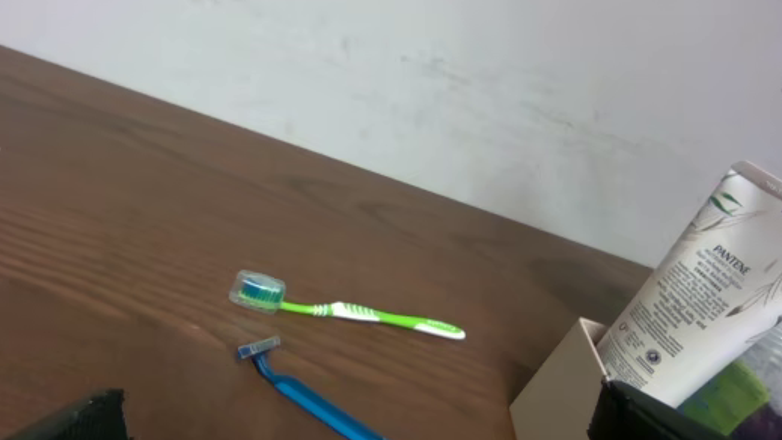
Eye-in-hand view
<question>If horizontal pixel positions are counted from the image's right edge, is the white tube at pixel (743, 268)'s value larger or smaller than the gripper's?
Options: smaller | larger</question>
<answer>smaller</answer>
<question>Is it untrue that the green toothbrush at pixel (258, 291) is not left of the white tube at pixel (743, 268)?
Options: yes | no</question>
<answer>yes</answer>
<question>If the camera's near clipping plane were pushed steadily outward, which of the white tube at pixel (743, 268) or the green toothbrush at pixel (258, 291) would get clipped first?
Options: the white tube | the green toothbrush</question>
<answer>the white tube</answer>
